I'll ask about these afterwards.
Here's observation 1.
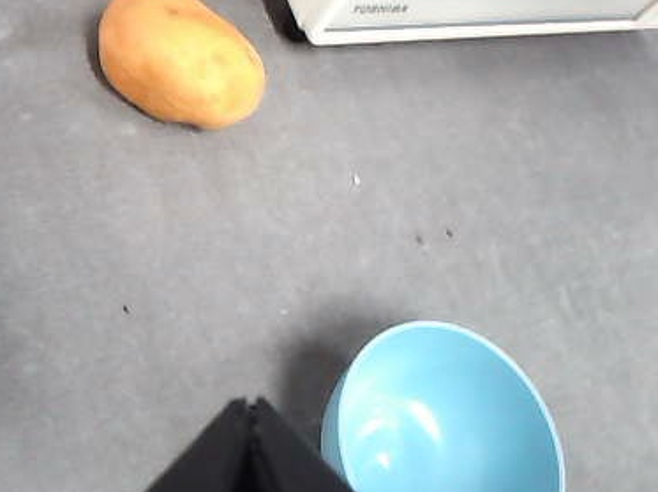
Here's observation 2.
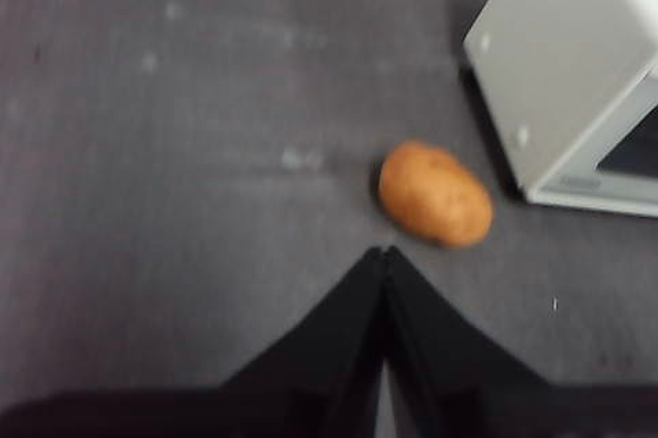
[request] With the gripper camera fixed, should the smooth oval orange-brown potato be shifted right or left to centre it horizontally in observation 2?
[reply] left
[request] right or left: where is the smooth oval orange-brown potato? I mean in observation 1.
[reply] left
